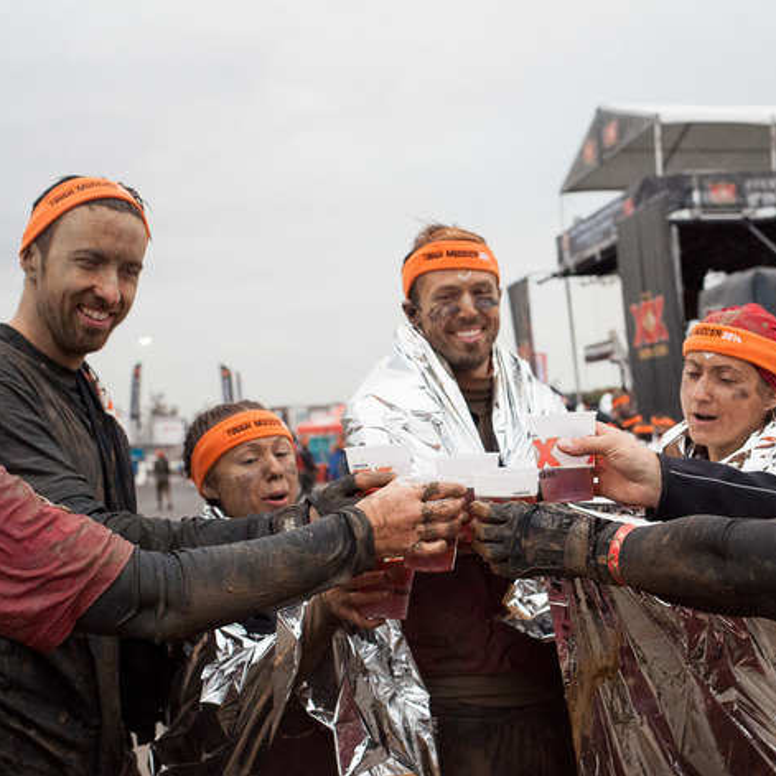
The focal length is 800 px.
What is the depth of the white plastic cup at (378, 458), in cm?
219.9
